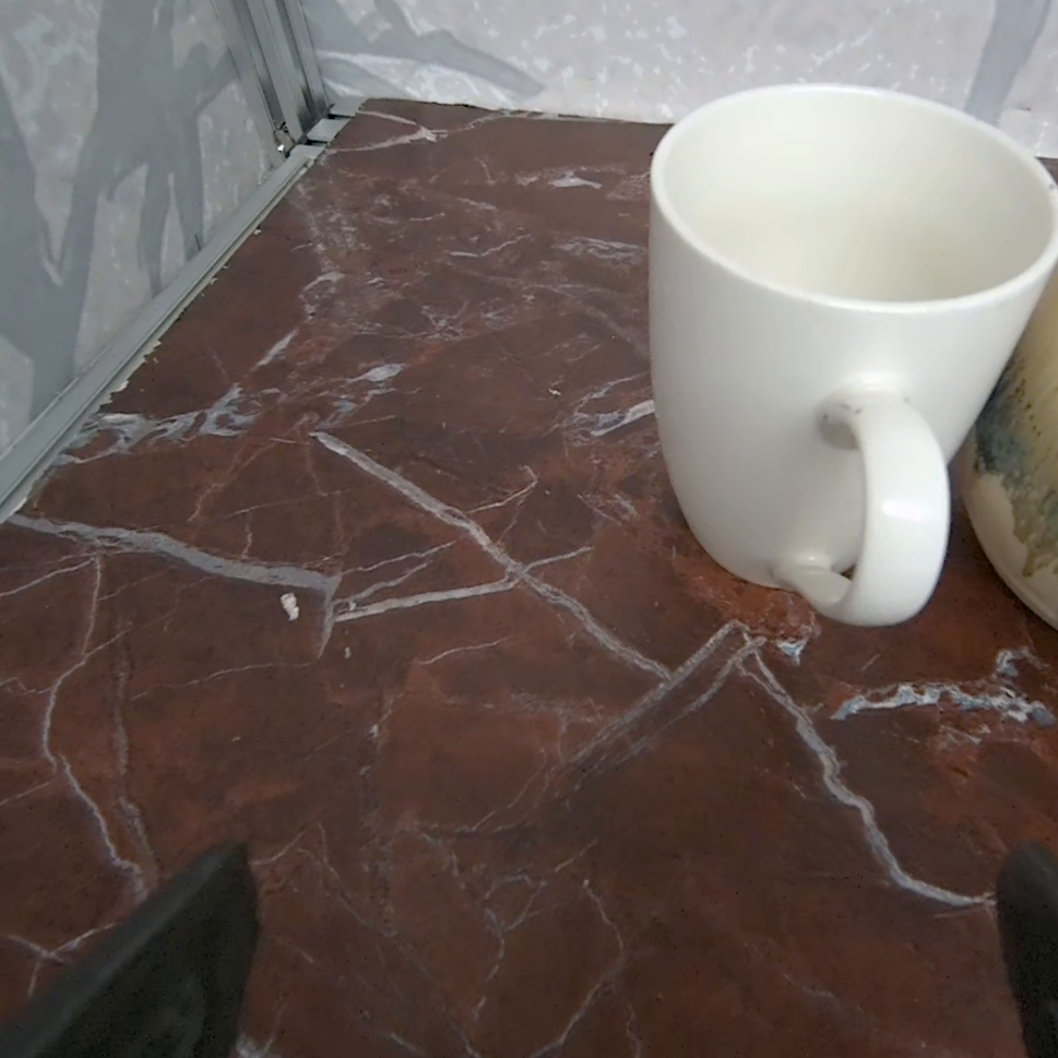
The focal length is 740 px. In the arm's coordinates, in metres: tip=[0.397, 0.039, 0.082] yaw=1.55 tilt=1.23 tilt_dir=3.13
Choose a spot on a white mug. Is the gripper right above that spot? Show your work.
White mug: at (817, 329)
Spot straight below the gripper: (630, 1014)
Error right in the image: about 0.033 m
Error up in the image: about 0.078 m
Image right, in the arm's axes = (cos(yaw), sin(yaw)) = (cos(1.55), sin(1.55)) = (0.021, 1.000)
Image up, in the arm's axes = (-sin(yaw), cos(yaw)) = (-1.000, 0.021)
Move = error right * image right + error up * image up = 0.033 * (0.021, 1.000) + 0.078 * (-1.000, 0.021) = (-0.077, 0.035) m
New position = tip + move = (0.397, 0.039) + (-0.077, 0.035) = (0.320, 0.074) m
Distance to move = sqrt((-0.077)^2 + 0.035^2) = 0.085 m
Lined up (within 0.02 m)? 0.085 >= 0.02, so no
